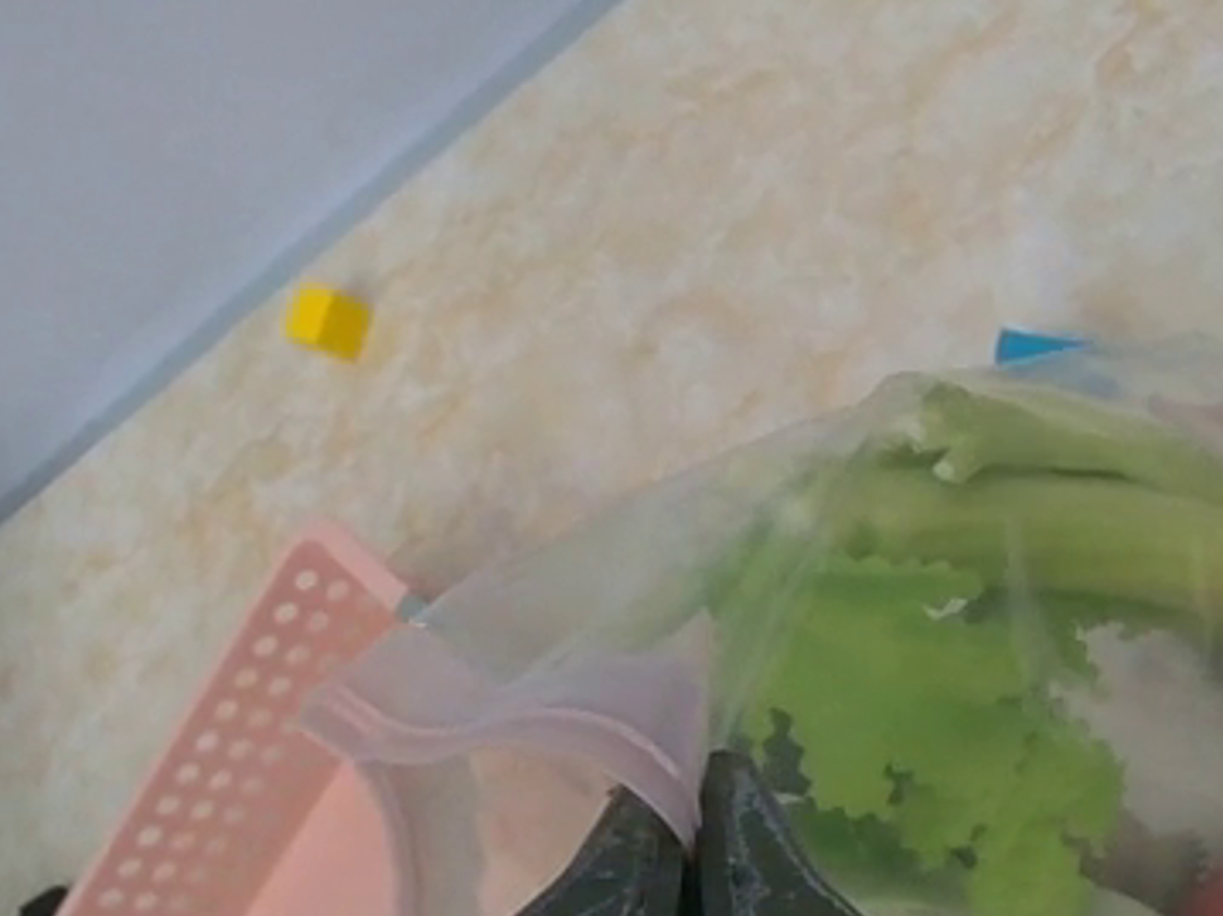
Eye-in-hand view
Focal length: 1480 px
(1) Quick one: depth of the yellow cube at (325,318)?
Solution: 65 centimetres
